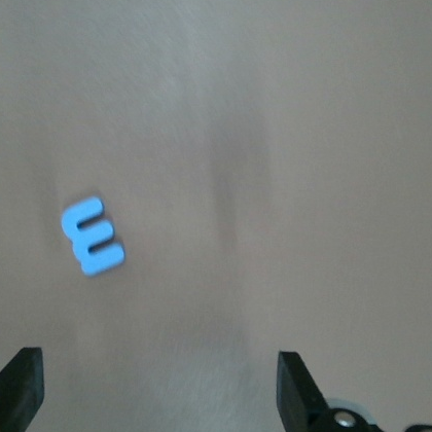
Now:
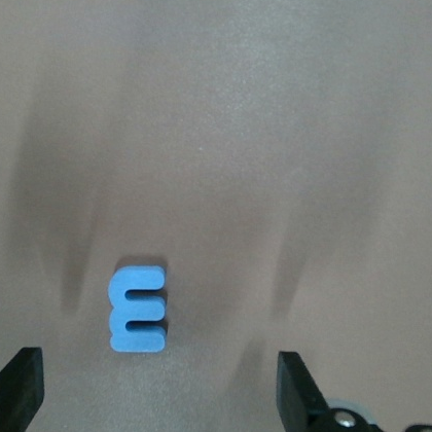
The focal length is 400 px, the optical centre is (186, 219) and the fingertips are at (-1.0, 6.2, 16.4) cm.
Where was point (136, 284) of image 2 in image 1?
[84, 215]
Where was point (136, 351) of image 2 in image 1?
[104, 269]
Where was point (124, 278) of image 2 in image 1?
[73, 213]
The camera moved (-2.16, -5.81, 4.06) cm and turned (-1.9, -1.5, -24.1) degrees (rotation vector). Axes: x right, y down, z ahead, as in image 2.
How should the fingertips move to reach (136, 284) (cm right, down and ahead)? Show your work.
Match in image 1: (84, 215)
Lens distortion: small
Corrected for the turn = (84, 215) rotated by (1.9, 1.5, 24.1) degrees = (108, 163)
Parallax in y = 163 - 284 = -121 px
Pixels from centre = 163 - 219 = -56 px
Depth = (focal length × move down - pixels from centre × move ahead) / parallax = (400 × (-5.81) - (-56) × 4.06) / (-121) = (-2324 - (-227.36)) / (-121) = -2096.64 / (-121) = 17.3 cm
Right of the camera = (x - centre x) × depth / focal length = (136 - 186) × 17.3 / 400 = -2.2 cm
Down from the camera = (y - centre y) × depth / focal length = (284 - 219) × 17.3 / 400 = 2.8 cm
Offset = (right, down, depth) - fingertips = (-2.2, 2.8, 17.3) - (-1.0, 6.2, 16.4) = (-1.2, -3.4, 0.9) cm
Between the fingers? no
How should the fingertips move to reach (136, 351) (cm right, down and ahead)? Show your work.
Match in image 1: (104, 269)
Lens distortion: small
Corrected for the turn = (104, 269) rotated by (1.9, 1.5, 24.1) degrees = (104, 220)
Parallax in y = 220 - 351 = -131 px
Pixels from centre = 220 - 219 = 1 px
Depth = (focal length × move down - pixels from centre × move ahead) / parallax = (400 × (-5.81) - 1 × 4.06) / (-131) = (-2324 - 4.06) / (-131) = -2328.06 / (-131) = 17.8 cm
Right of the camera = (x - centre x) × depth / focal length = (136 - 186) × 17.8 / 400 = -2.2 cm
Down from the camera = (y - centre y) × depth / focal length = (351 - 219) × 17.8 / 400 = 5.9 cm
Offset = (right, down, depth) - fingertips = (-2.2, 5.9, 17.8) - (-1.0, 6.2, 16.4) = (-1.2, -0.3, 1.4) cm
Between the fingers? maybe
